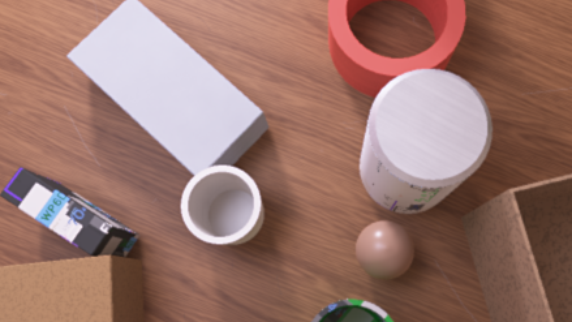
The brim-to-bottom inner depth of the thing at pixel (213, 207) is 0.047 metres.
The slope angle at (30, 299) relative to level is 0 deg.
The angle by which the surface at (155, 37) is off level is 0 deg.
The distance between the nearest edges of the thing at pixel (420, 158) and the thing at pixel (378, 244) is 0.011 metres.
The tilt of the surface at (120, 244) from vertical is 0 deg.
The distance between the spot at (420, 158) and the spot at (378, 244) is 0.083 metres.
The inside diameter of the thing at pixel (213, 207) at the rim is 0.046 metres.
